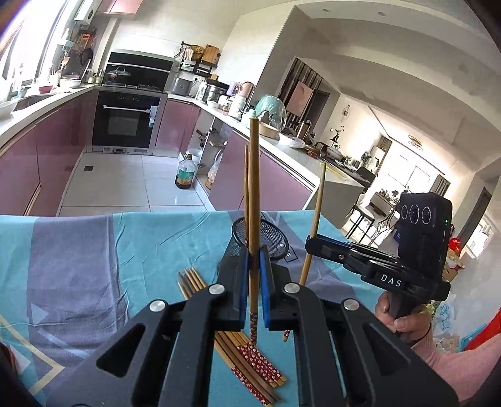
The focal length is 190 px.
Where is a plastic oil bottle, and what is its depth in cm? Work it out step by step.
Position in the image: (184, 173)
Endpoints: (181, 189), (191, 154)
Apparent size = sqrt((191 - 181)^2 + (189 - 154)^2) = 36 px
Physical size: about 34.7 cm
Distance = focal length * physical size / apparent size = 190 * 34.7 / 36 = 183.1 cm
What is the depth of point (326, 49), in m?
1.992
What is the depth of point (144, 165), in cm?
187.6
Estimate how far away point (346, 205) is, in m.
1.134
